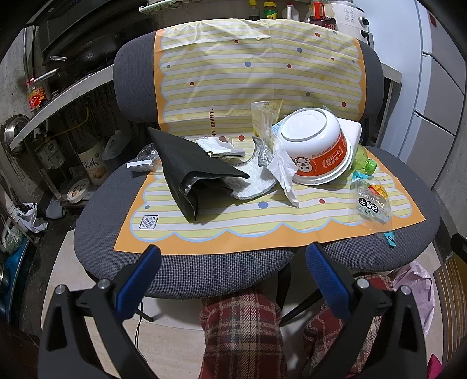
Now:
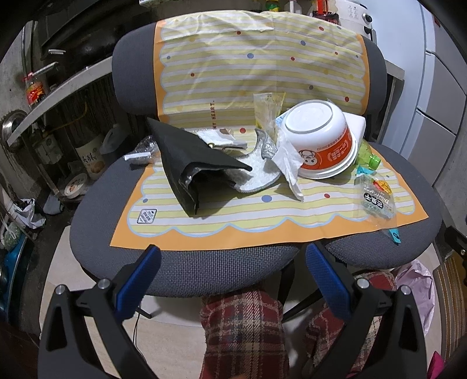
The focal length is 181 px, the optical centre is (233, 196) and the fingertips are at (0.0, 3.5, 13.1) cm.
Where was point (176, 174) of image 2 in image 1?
[176, 182]
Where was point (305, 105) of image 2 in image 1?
[301, 113]
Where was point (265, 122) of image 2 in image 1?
[262, 130]
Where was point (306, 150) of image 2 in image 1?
[301, 158]
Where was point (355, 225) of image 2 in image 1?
[349, 229]
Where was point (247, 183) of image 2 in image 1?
[244, 190]
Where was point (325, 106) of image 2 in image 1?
[319, 114]
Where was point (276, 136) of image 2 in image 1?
[272, 144]
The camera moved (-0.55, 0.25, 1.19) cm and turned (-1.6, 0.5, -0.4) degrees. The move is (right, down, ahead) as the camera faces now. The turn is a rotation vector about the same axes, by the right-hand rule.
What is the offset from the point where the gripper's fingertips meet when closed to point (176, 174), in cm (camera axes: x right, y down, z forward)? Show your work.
In image 1: (176, 182)
Lens distortion: small
With the camera's turn undone = (176, 182) rotated by (1.6, -0.5, 0.4) degrees = (174, 176)
Parallax in x = 174 - 176 = -2 px, too small to triangulate
Depth by eye ≈ 19.9 cm
Right of the camera ≈ -6.4 cm
Down from the camera ≈ -2.5 cm
From the fingertips = (right, down, depth) - fingertips = (-6.4, -2.5, 19.9) - (0.0, 3.5, 13.1) = (-6.4, -6.0, 6.8) cm
Between the fingers? no
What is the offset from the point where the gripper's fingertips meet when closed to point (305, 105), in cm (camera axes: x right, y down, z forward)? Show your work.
In image 1: (301, 113)
Lens distortion: too large to triangulate
Depth by eye ≈ 26.3 cm
Right of the camera ≈ 12.5 cm
Down from the camera ≈ -15.6 cm
From the fingertips = (right, down, depth) - fingertips = (12.5, -15.6, 26.3) - (0.0, 3.5, 13.1) = (12.5, -19.1, 13.2) cm
Between the fingers? no
